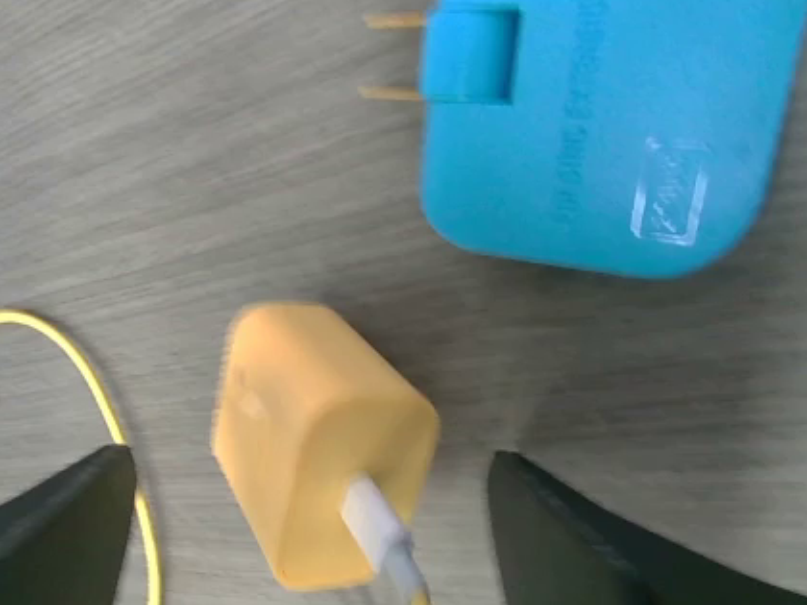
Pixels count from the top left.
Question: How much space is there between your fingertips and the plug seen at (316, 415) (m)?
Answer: The gap is 0.027 m.

